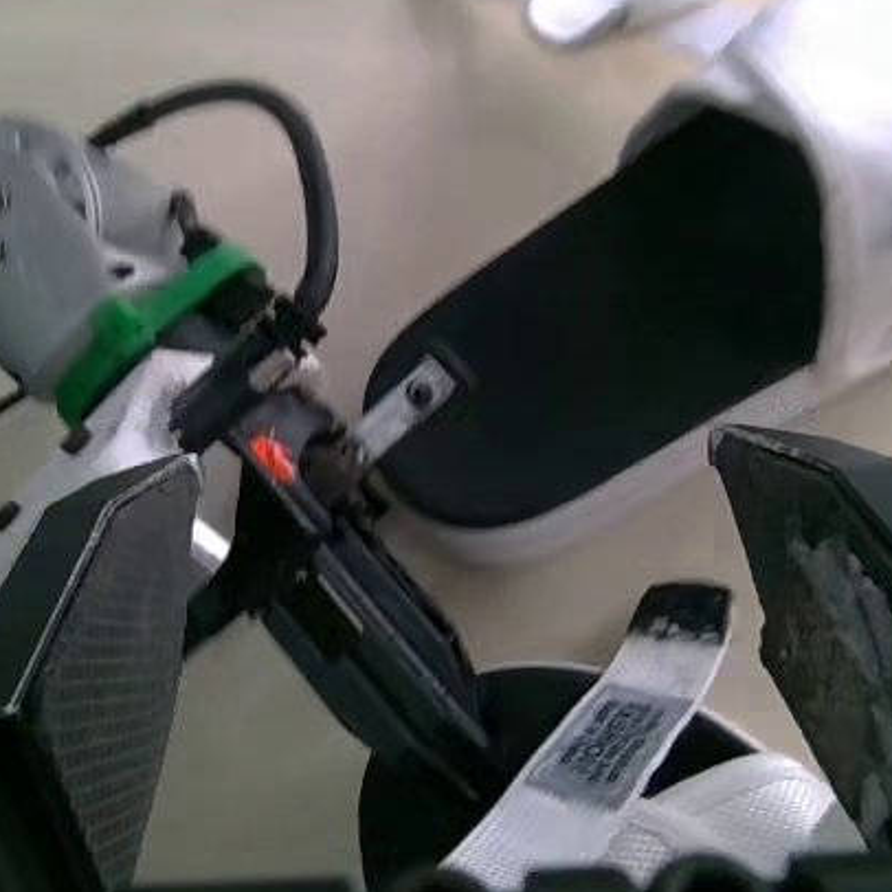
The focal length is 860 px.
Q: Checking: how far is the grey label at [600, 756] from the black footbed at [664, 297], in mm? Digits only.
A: 126
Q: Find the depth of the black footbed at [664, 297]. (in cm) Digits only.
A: 23
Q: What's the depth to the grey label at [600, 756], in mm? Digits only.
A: 159
